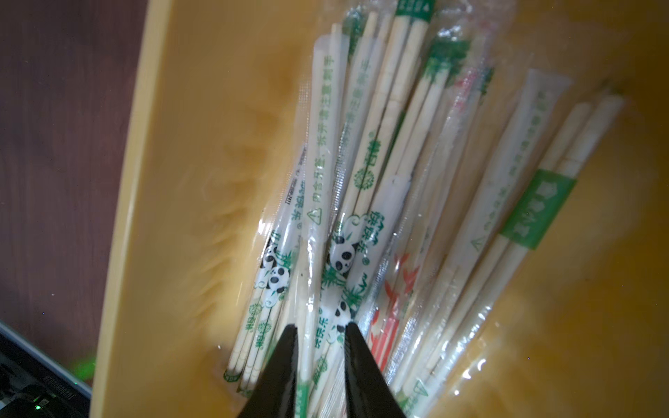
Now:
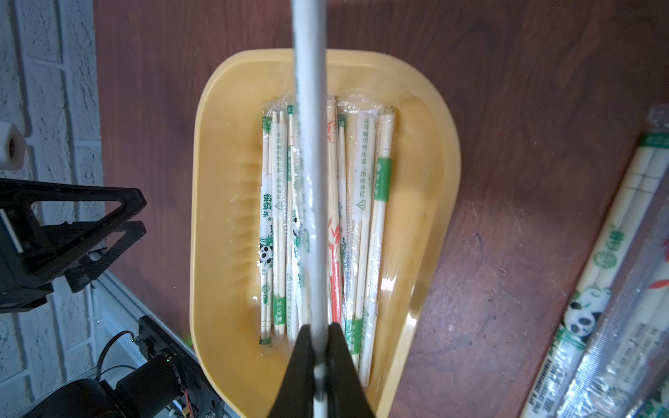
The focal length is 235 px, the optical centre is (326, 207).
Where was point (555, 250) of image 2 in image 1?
out of view
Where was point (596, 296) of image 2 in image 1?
out of view
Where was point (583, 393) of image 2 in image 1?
out of view
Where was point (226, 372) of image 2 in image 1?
out of view
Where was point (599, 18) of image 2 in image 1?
out of view
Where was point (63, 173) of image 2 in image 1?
out of view
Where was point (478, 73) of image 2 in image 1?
out of view
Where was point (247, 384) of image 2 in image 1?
out of view
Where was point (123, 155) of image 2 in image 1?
out of view
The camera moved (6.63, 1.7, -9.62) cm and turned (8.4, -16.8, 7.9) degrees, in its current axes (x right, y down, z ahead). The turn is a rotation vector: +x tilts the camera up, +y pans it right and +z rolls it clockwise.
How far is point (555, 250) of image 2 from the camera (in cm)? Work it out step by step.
Same point in image 1: out of view, so can't triangulate
Depth by eye ≈ 12.5 cm
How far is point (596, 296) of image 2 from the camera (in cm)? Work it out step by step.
Same point in image 1: out of view, so can't triangulate
Depth by eye ≈ 11.8 cm
